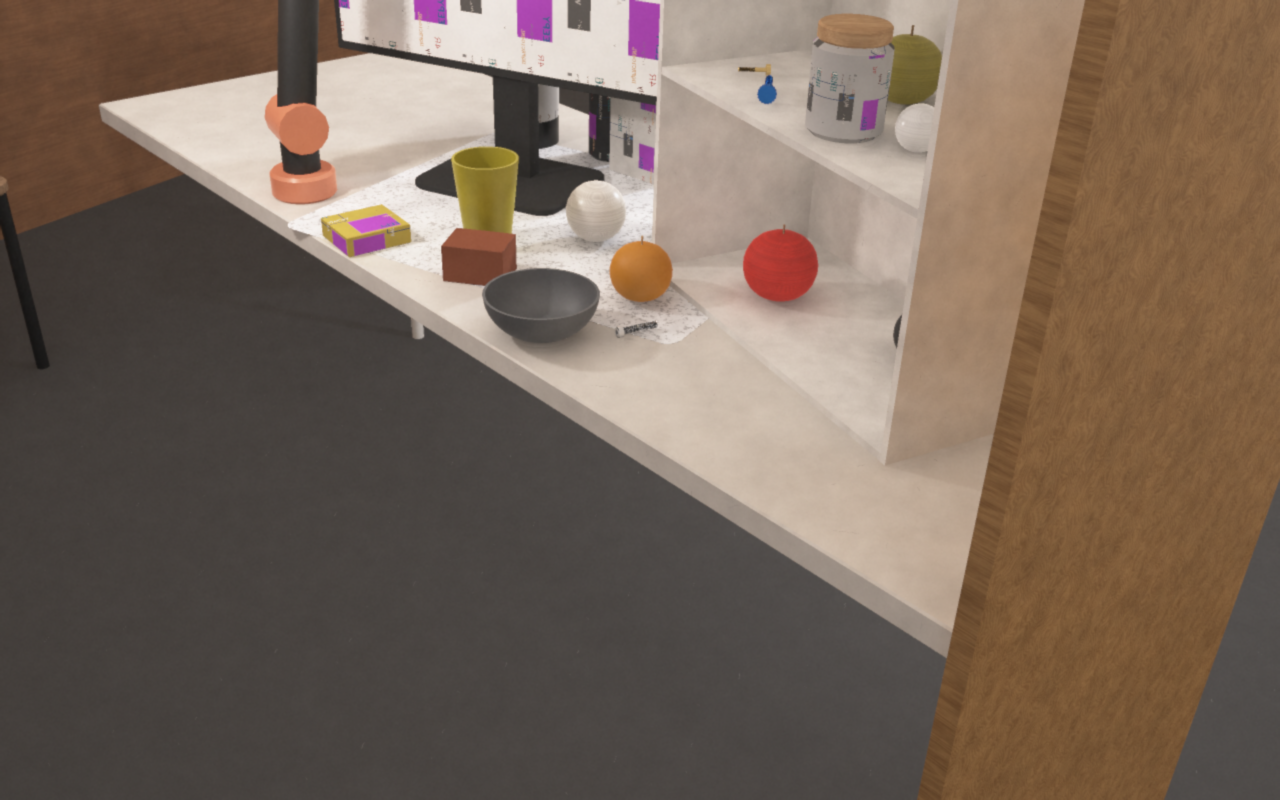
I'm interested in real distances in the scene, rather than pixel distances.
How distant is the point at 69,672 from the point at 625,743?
93.0 centimetres

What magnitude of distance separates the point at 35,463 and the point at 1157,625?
221.3cm

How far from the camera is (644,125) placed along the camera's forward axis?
1655 mm

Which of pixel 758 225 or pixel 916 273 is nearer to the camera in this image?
pixel 916 273

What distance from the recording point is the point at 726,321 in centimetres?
132.3

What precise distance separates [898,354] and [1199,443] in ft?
0.901

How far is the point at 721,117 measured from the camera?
1.382m

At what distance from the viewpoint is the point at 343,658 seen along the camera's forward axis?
2075 millimetres

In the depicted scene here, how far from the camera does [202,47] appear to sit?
3.881 metres

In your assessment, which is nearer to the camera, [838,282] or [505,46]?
[838,282]

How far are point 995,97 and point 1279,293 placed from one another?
0.319 m

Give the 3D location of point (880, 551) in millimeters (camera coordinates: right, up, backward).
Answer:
(196, -123, -999)

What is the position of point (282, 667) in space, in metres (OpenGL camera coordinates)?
(-0.598, -0.448, -2.052)

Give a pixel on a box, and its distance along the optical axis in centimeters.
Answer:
[366,230], 146.2 centimeters

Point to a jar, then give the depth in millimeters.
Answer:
(850,78), 1084 millimeters

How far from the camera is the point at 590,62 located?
1.531 m

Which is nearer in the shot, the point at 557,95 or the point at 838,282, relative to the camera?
the point at 838,282

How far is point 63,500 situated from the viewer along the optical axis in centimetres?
243.5

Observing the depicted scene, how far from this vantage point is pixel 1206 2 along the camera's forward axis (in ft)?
2.389
